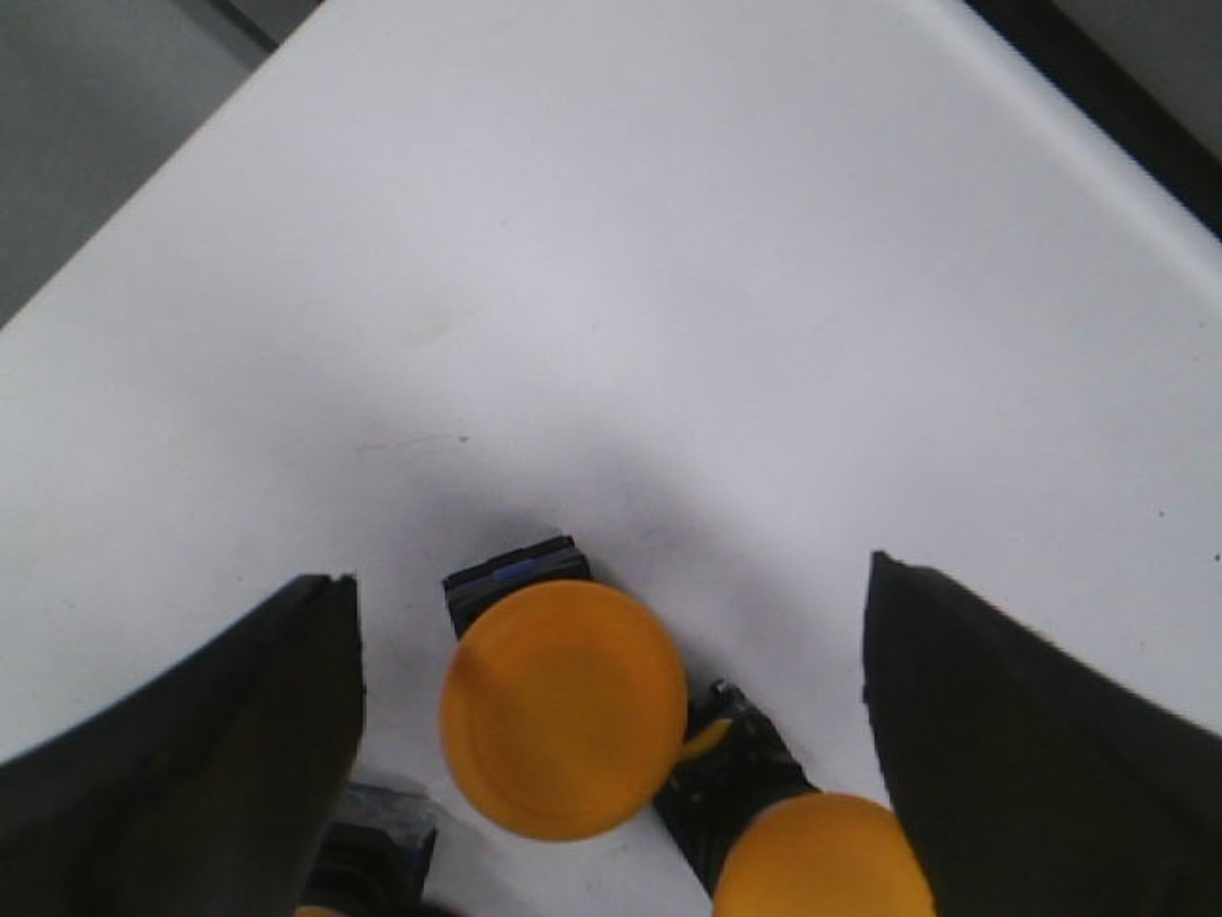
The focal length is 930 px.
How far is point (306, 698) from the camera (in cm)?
9.8
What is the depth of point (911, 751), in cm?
10.4
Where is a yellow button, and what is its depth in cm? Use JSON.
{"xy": [566, 688], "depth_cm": 14.5}
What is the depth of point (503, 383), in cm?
22.2
